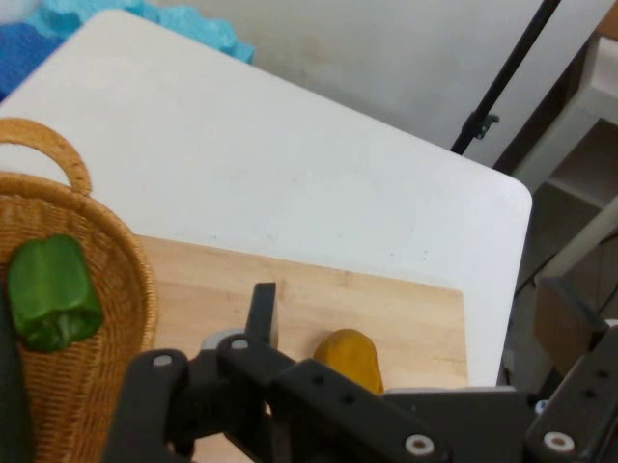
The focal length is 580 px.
From the look of it, the basket at column 107, row 318 is 0.51 metres from the camera.
Point column 174, row 73 appears at a camera distance of 0.72 metres.
distance from the basket at column 107, row 318 to point column 40, row 70 is roughly 0.34 metres
